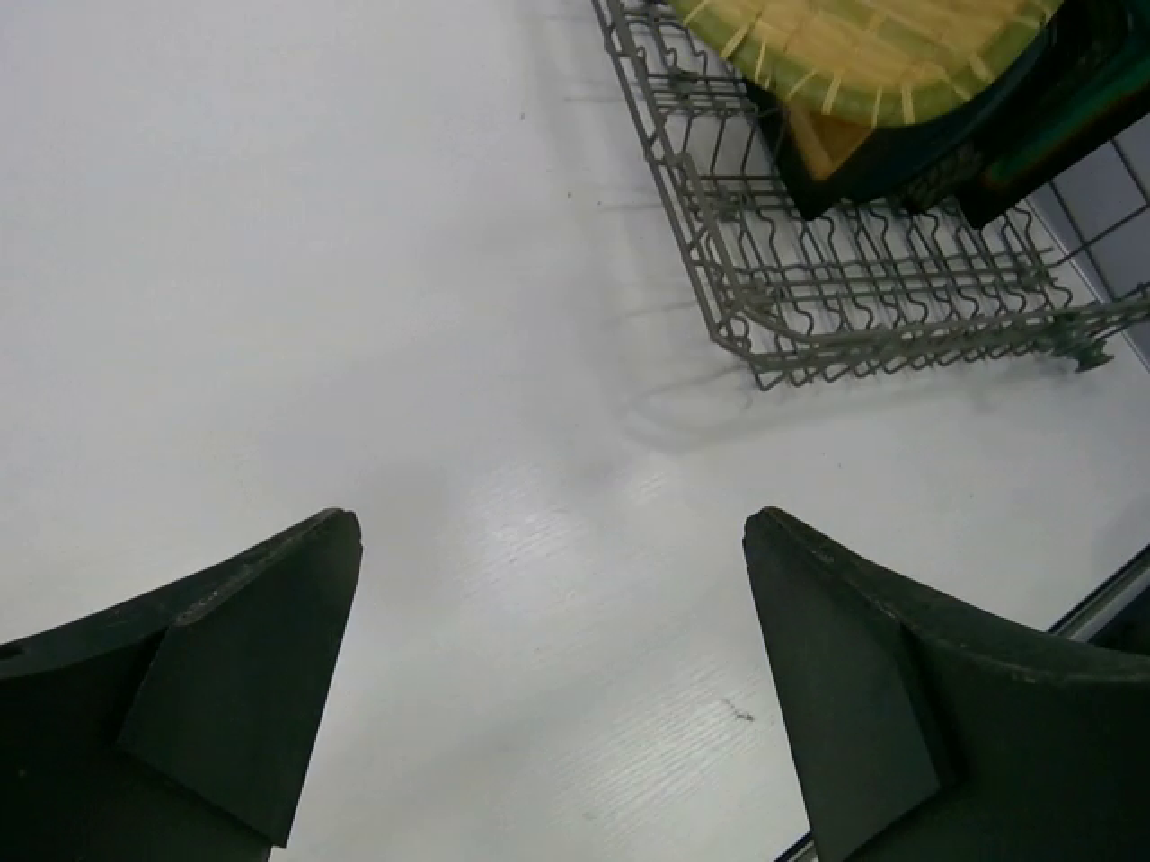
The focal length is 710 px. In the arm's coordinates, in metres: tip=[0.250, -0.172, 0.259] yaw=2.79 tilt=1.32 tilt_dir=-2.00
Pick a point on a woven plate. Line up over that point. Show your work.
Woven plate: pixel (865, 61)
Spot straight below the gripper: (435, 658)
Offset right in the picture ≈ 0.134 m
Offset up in the picture ≈ 0.211 m
Picture right, in the arm's axes = (cos(yaw), sin(yaw)) = (cos(2.79), sin(2.79)) = (-0.939, 0.344)
Picture up, in the arm's axes = (-sin(yaw), cos(yaw)) = (-0.344, -0.939)
Move = offset right × picture right + offset up × picture up = 0.134 × (-0.939, 0.344) + 0.211 × (-0.344, -0.939) = (-0.198, -0.152) m
Target = tip + move = (0.250, -0.172) + (-0.198, -0.152) = (0.052, -0.324) m
Distance to move = √((-0.198)² + (-0.152)²) = 0.250 m
Lined up before moving (within 0.02 m)? 0.250 ≥ 0.02, so no
